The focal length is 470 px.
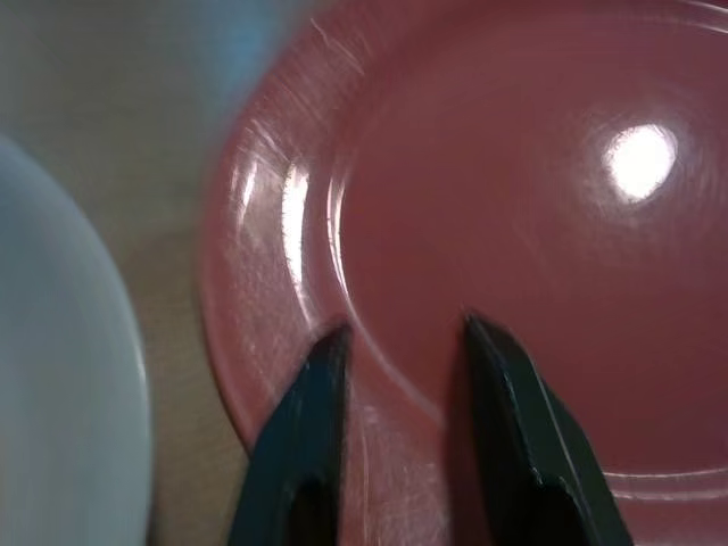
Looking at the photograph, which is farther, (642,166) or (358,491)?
(642,166)

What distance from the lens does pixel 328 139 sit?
0.453 ft

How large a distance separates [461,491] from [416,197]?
0.240 feet

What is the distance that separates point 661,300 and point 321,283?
0.269ft

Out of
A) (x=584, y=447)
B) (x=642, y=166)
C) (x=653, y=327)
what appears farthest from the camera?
(x=642, y=166)

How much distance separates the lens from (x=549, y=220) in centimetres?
12.1

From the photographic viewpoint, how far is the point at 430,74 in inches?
5.98

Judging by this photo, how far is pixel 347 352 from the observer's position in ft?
0.34

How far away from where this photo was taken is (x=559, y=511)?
0.217 feet

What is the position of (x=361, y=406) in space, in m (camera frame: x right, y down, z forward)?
(-0.002, 0.030, 0.103)

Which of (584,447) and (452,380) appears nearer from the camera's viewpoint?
(584,447)

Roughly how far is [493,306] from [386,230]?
1.35 inches

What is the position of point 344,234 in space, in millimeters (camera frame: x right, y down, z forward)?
(-7, -10, 127)

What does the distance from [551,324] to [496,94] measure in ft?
0.25

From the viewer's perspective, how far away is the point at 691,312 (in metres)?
0.11

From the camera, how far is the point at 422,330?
116 millimetres

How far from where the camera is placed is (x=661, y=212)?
12.3 cm

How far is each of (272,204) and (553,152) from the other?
0.08m

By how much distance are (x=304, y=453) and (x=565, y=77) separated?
0.14m

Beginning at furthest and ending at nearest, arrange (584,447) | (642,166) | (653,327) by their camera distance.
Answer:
(642,166)
(653,327)
(584,447)

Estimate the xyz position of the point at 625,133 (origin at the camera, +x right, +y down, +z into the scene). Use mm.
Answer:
(75, -40, 135)

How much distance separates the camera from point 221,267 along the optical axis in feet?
0.37

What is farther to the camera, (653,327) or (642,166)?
(642,166)
